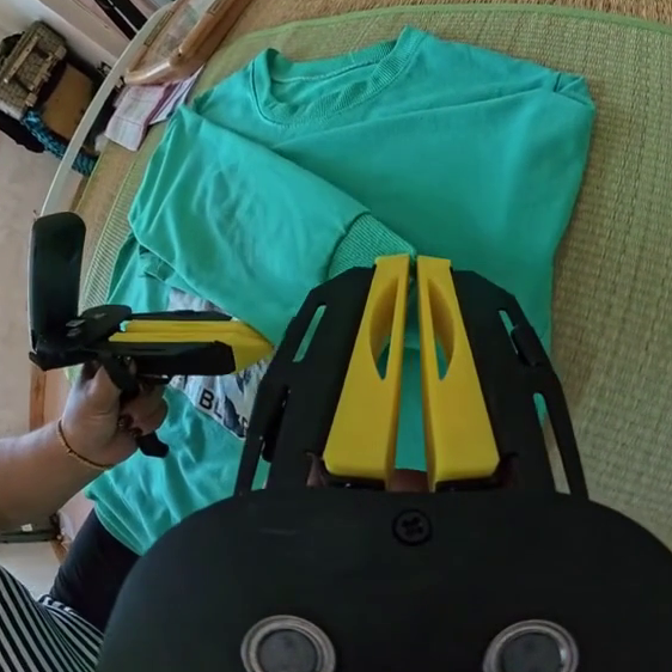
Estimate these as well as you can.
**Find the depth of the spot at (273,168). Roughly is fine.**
about 35 centimeters

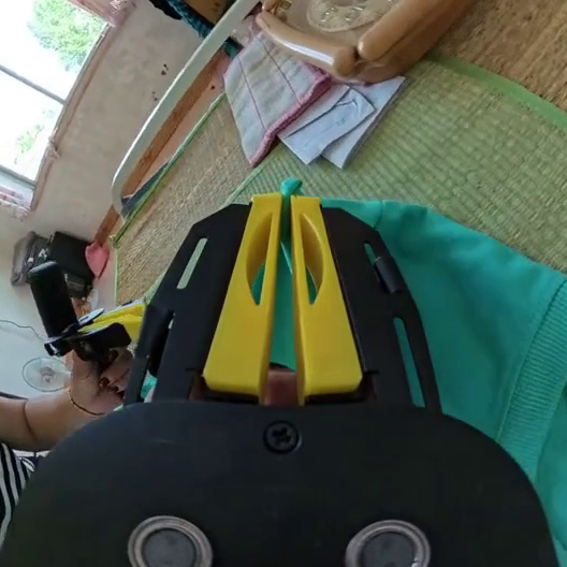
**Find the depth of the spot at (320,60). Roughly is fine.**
about 27 centimeters

